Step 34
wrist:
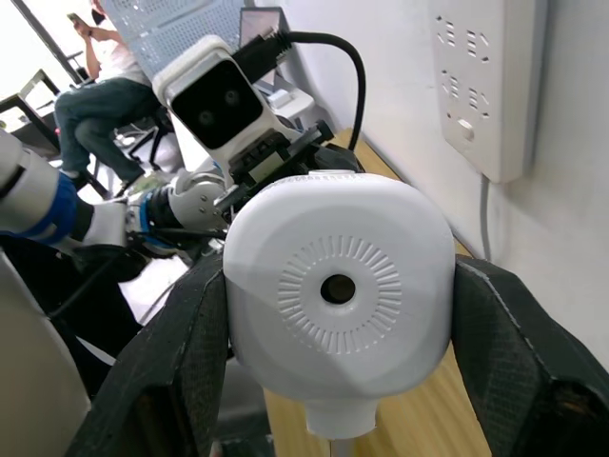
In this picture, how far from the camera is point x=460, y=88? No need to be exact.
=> 278 millimetres.
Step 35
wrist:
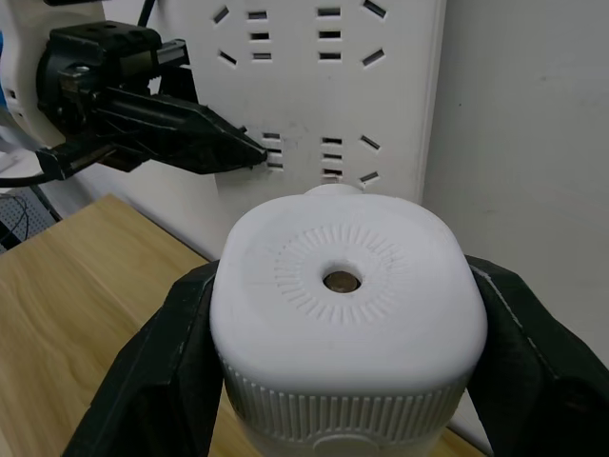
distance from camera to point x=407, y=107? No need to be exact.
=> 125 millimetres.
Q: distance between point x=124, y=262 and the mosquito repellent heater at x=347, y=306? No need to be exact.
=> 464 millimetres.
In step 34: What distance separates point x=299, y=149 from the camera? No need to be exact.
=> 202 millimetres.
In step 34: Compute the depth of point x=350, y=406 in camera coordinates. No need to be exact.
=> 102 millimetres.
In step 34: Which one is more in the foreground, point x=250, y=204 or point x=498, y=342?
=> Point x=498, y=342.
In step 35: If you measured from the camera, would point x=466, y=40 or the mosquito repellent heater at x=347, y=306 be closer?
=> The mosquito repellent heater at x=347, y=306.
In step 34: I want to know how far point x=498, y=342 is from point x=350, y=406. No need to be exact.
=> 49 millimetres.
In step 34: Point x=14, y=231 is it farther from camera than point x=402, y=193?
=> Yes.
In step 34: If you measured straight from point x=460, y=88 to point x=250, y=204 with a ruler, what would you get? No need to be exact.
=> 251 millimetres.
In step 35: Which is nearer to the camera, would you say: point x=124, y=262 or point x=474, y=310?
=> Point x=474, y=310.
